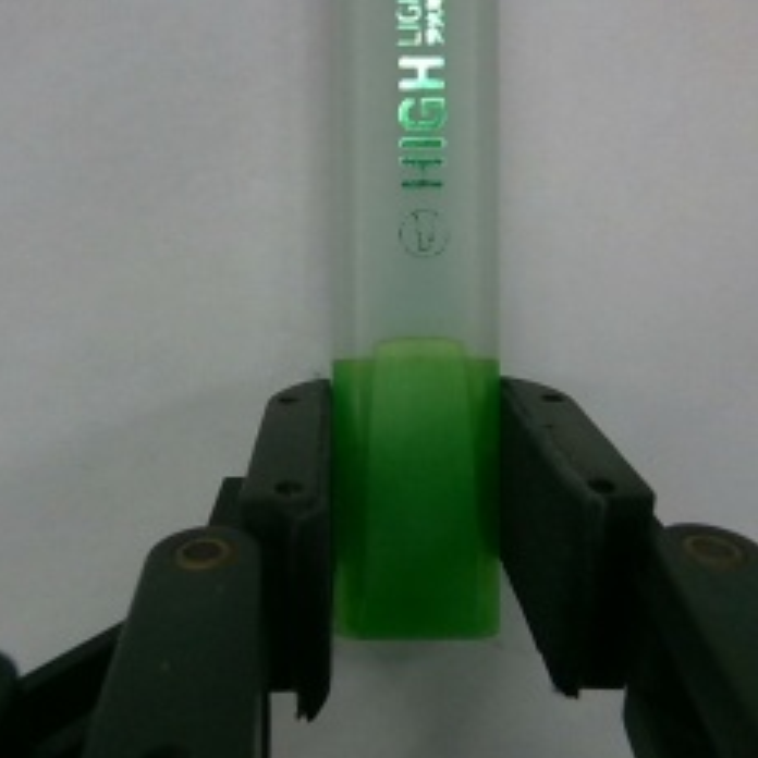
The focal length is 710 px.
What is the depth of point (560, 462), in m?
0.075
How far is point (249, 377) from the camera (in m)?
0.113
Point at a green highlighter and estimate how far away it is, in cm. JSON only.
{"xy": [419, 347], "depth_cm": 8.6}
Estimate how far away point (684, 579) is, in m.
0.062
